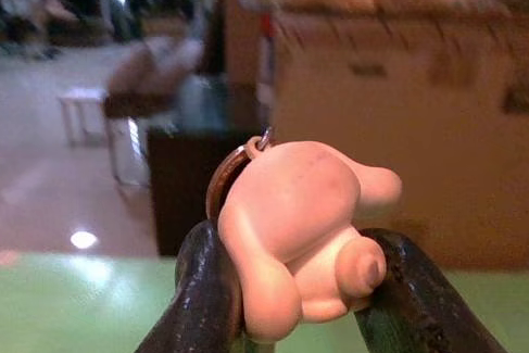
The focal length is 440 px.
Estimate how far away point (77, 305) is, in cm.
41.2
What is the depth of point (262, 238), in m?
0.080
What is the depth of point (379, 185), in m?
0.098
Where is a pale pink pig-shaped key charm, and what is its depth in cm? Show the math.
Pixel: (306, 266)
Edges: (285, 336), (320, 144)
Size in pixels = sqrt((320 - 285)**2 + (336 - 144)**2) = 195 px
Real size ~ 3.8 cm
Distance = focal length * real size / size in pixels = 440 * 3.8 / 195 = 8.6 cm
